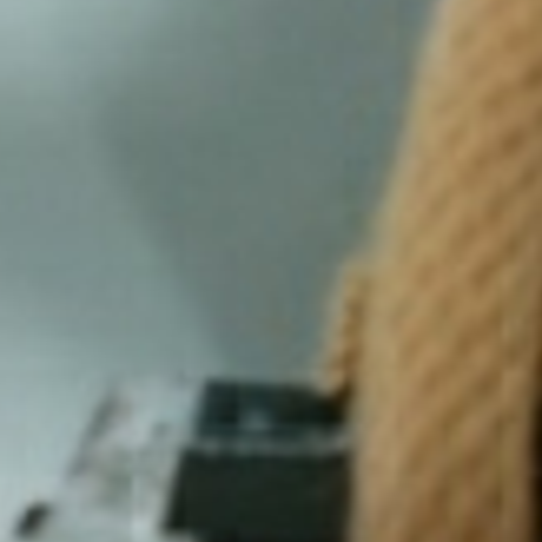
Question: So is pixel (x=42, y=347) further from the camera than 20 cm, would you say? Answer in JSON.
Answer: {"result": false}

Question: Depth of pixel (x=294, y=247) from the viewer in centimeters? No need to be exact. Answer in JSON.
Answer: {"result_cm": 11}

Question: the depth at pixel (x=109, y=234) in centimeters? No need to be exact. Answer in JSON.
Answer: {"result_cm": 11}

